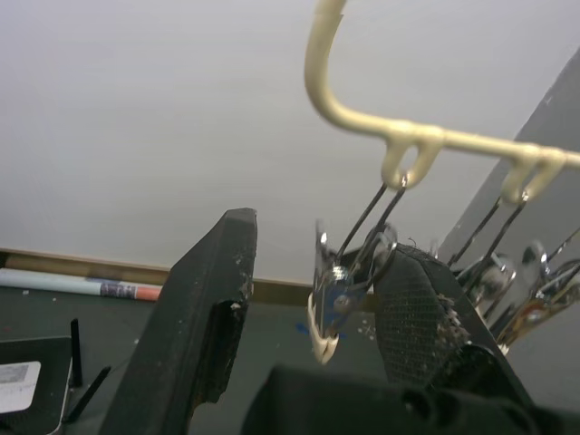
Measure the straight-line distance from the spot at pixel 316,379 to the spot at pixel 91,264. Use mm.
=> ~973 mm.
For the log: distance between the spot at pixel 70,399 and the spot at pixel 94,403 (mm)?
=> ~49 mm.
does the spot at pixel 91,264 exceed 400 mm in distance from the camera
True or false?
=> True.
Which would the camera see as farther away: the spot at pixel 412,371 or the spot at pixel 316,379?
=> The spot at pixel 412,371.
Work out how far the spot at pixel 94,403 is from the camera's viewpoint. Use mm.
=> ~709 mm.
